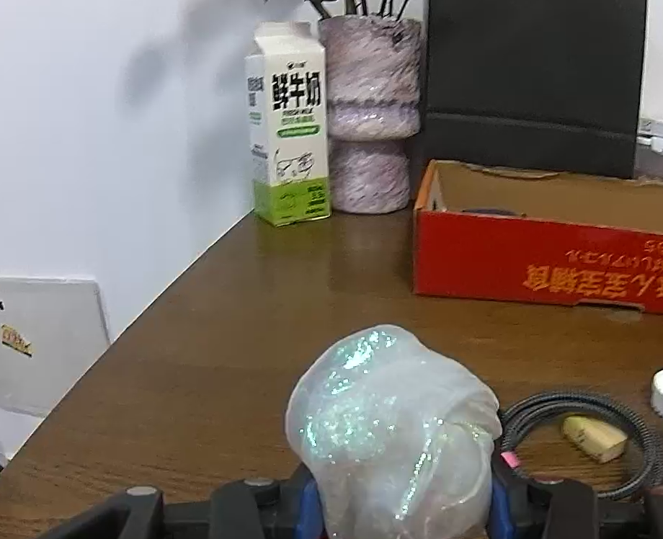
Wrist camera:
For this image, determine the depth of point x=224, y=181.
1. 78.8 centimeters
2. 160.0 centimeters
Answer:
1
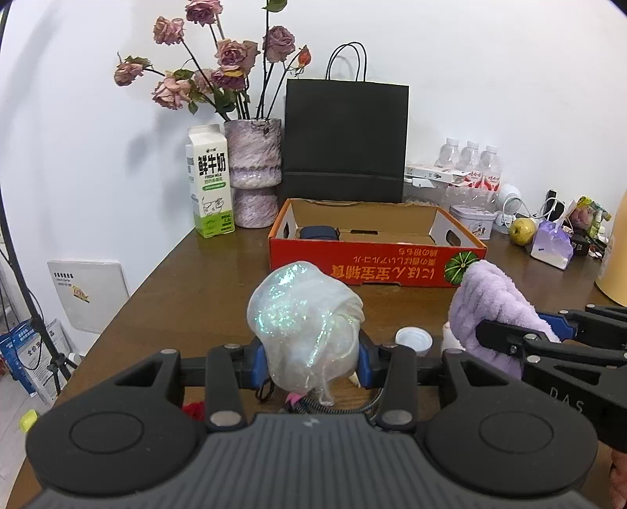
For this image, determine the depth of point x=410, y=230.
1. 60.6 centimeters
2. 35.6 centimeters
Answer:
1
